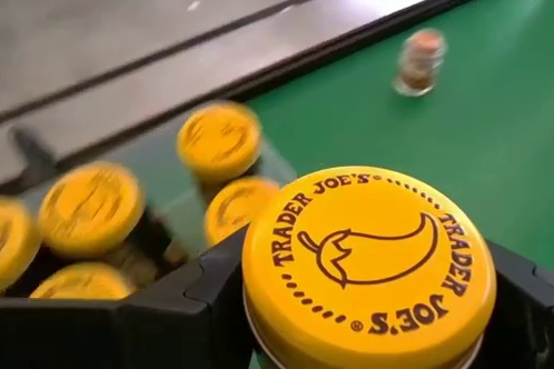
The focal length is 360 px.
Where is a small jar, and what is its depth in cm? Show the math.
Pixel: (425, 46)
Opposite edges: (409, 96), (431, 29)
Apparent size = √((431 - 409)² + (96 - 29)²) = 71 px
Real size ≈ 7.1 cm
Distance from the camera = focal length · real size / apparent size = 360 · 7.1 / 71 = 36.0 cm
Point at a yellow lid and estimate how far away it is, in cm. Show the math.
Pixel: (368, 265)
Opposite edges: (243, 267), (493, 267)
Apparent size = 493 - 243 = 250 px
Real size ≈ 4.7 cm
Distance from the camera = focal length · real size / apparent size = 360 · 4.7 / 250 = 6.8 cm
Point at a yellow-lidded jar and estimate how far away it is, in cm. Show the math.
Pixel: (237, 203)
Opposite edges: (205, 235), (263, 178)
Apparent size = √((263 - 205)² + (235 - 178)²) = 81 px
Real size ≈ 4.5 cm
Distance from the camera = focal length · real size / apparent size = 360 · 4.5 / 81 = 20.0 cm
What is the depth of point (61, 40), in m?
1.660
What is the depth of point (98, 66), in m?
1.571
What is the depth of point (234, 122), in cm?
22.5
